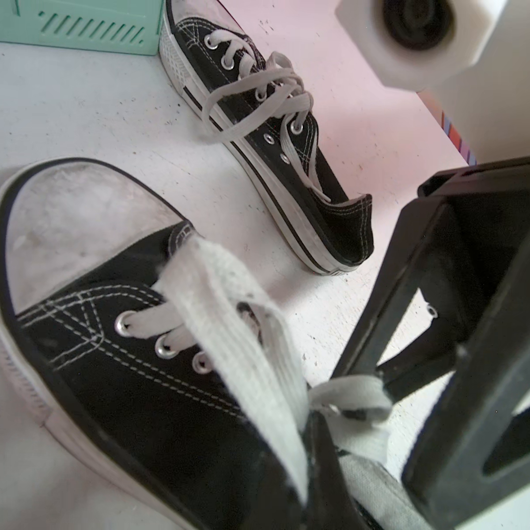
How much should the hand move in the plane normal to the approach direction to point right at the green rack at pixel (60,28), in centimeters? left: 14.5, up: 12.4
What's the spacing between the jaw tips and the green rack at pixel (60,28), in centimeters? 24.7
